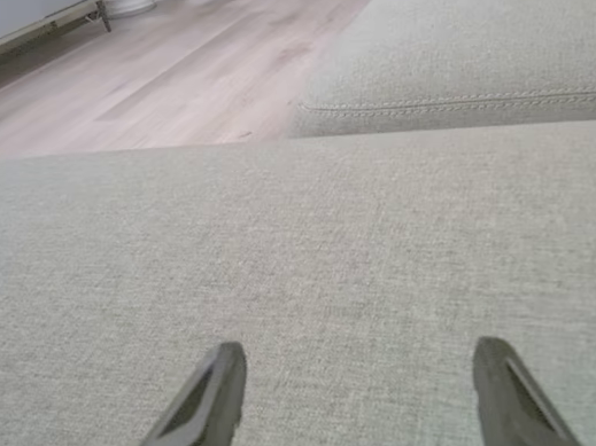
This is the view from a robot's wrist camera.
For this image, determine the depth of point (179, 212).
Point (179, 212) sits about 0.268 m away.
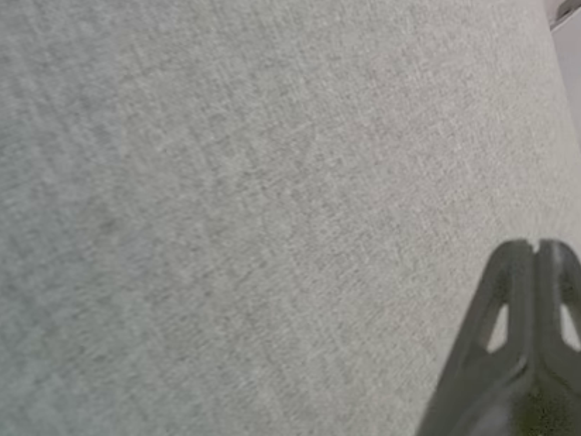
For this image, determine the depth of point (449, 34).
Point (449, 34) sits about 0.248 m away.
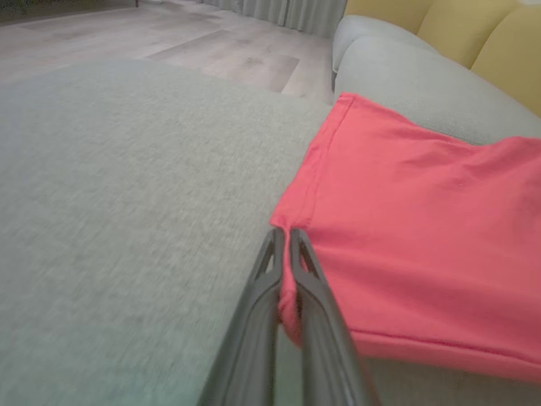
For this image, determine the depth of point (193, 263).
Point (193, 263) sits about 0.138 m away.
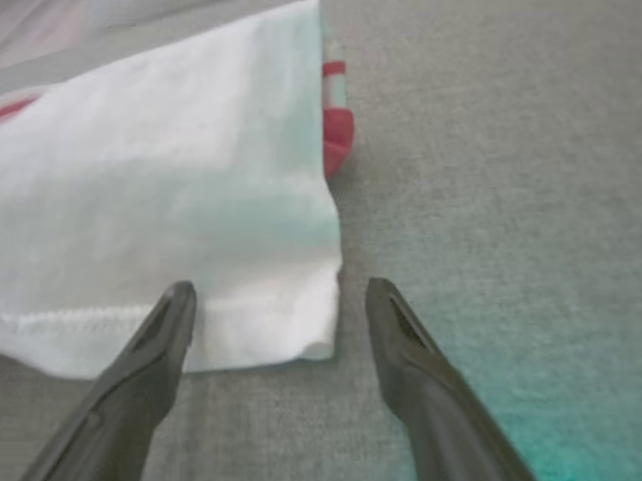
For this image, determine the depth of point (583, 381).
Point (583, 381) sits about 0.090 m away.
